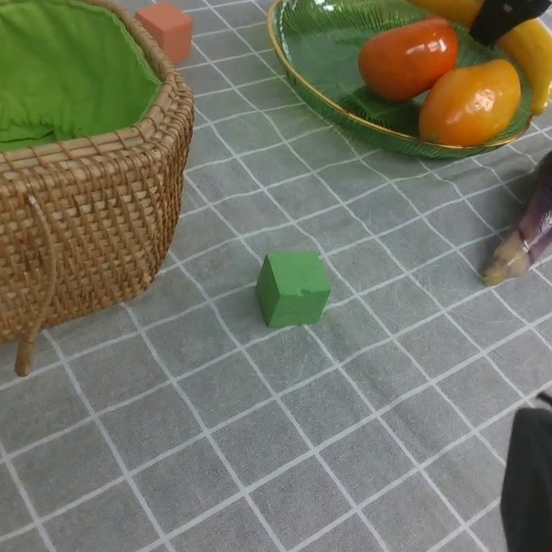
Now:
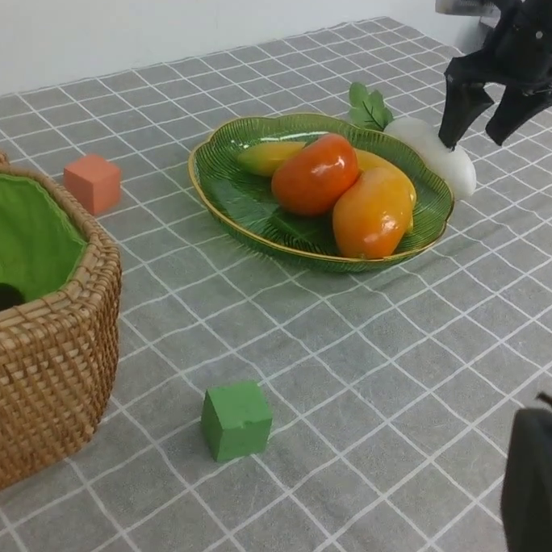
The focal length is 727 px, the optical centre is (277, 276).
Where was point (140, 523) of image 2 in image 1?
[190, 374]
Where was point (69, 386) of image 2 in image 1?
[134, 229]
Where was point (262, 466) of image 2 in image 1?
[314, 337]
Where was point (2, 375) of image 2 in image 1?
[69, 206]
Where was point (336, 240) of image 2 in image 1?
[420, 123]
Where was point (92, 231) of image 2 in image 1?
[168, 71]
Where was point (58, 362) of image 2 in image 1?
[125, 202]
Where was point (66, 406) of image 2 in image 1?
[128, 249]
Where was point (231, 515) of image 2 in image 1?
[279, 378]
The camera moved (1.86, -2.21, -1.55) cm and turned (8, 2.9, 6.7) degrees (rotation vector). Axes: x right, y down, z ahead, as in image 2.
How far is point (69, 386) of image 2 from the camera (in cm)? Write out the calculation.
Match in image 1: (134, 229)
Lens distortion: small
With the camera's turn undone = (134, 229) rotated by (-8, -2.9, -6.7) degrees = (96, 350)
Parallax in y = 350 − 386 = -36 px
Pixels from centre = 350 − 276 = 74 px
Depth = (focal length × move down − pixels from centre × move ahead) ÷ parallax = (727 × (-2.21) − 74 × (-1.55)) ÷ (-36) = (-1606.67 − (-114.7)) ÷ (-36) = -1491.97 ÷ (-36) = 41.4 cm
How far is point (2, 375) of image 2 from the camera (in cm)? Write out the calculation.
Match in image 1: (69, 206)
Lens distortion: small
With the camera's turn undone = (69, 206) rotated by (-8, -2.9, -6.7) degrees = (28, 335)
Parallax in y = 335 − 375 = -40 px
Pixels from centre = 335 − 276 = 59 px
Depth = (focal length × move down − pixels from centre × move ahead) ÷ parallax = (727 × (-2.21) − 59 × (-1.55)) ÷ (-40) = (-1606.67 − (-91.45)) ÷ (-40) = -1515.22 ÷ (-40) = 37.9 cm
